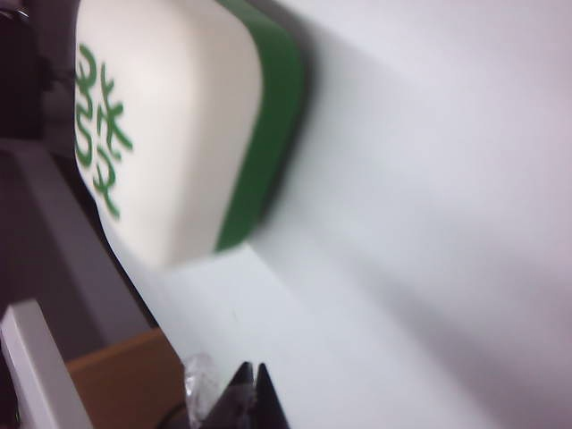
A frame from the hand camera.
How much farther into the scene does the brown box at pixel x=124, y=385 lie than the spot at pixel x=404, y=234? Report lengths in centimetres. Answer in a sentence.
The additional distance from the camera to the brown box at pixel x=124, y=385, beyond the spot at pixel x=404, y=234, is 107.9cm.
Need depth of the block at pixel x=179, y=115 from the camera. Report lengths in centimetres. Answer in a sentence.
Relative to the camera, the block at pixel x=179, y=115 sits at a depth of 11.9cm.
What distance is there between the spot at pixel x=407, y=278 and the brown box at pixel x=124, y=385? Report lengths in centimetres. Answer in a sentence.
A straight line from the spot at pixel x=407, y=278 to the brown box at pixel x=124, y=385 would be 129.8cm long.
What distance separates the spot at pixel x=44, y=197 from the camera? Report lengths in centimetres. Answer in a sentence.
In camera coordinates, the spot at pixel x=44, y=197 has a depth of 201.0cm.
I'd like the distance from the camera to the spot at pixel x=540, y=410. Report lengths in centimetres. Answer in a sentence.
Relative to the camera, the spot at pixel x=540, y=410 sits at a depth of 11.6cm.
